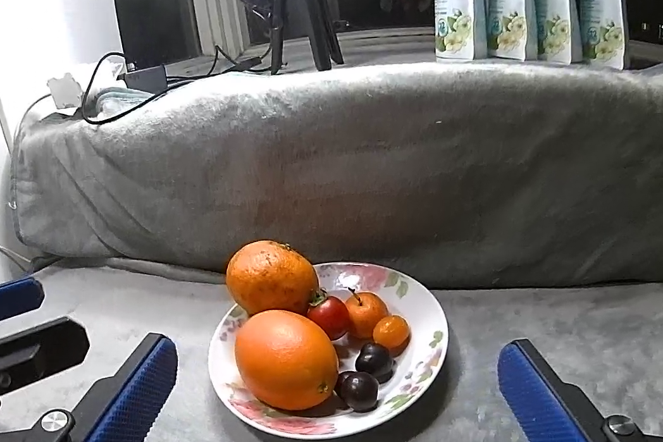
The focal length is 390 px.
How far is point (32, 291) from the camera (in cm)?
16.5
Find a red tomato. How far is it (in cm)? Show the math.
Location: (330, 313)
Edges: (318, 303), (347, 331)
Size in the image = √((347 − 318)² + (331 − 303)²) = 40 px
Physical size ≈ 3.0 cm
Depth = focal length × physical size ÷ size in the image = 390 × 3.0 ÷ 40 = 29.2 cm
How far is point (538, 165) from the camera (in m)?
0.278
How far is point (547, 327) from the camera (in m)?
0.282
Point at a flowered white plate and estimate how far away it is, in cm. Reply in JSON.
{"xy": [407, 299], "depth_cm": 31.2}
